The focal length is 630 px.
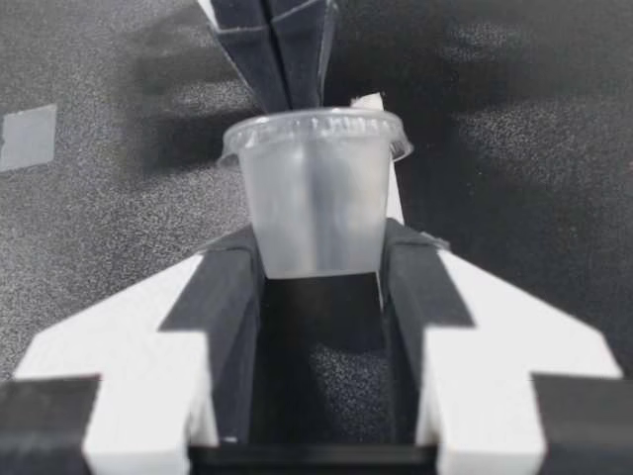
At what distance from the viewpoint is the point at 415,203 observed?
6.40 inches

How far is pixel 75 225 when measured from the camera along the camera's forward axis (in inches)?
7.01

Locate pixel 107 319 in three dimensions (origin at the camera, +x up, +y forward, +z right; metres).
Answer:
(-0.009, 0.077, -0.025)

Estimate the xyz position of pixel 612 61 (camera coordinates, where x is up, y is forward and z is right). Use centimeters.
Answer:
(4.9, 16.7, 7.9)

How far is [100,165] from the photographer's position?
0.184 meters

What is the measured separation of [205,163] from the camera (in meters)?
0.178

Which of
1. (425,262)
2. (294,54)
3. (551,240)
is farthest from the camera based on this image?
(551,240)

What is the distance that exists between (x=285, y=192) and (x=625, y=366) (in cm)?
8.8

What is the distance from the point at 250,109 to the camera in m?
0.181

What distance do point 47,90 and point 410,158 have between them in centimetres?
11.6

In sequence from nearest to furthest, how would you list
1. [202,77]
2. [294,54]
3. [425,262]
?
[425,262] → [294,54] → [202,77]

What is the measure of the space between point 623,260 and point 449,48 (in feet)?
0.244

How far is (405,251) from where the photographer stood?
0.332 ft

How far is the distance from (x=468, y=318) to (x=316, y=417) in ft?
0.265

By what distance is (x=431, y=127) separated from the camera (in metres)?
0.170

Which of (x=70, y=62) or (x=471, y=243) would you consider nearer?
(x=471, y=243)

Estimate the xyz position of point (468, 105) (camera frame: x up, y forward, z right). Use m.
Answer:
(0.038, 0.170, 0.042)

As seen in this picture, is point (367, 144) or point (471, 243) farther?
point (471, 243)

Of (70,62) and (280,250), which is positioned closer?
(280,250)

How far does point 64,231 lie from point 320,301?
7.7 centimetres

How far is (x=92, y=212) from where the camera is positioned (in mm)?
179

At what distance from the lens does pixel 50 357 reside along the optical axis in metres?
0.068

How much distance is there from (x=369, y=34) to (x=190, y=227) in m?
0.077
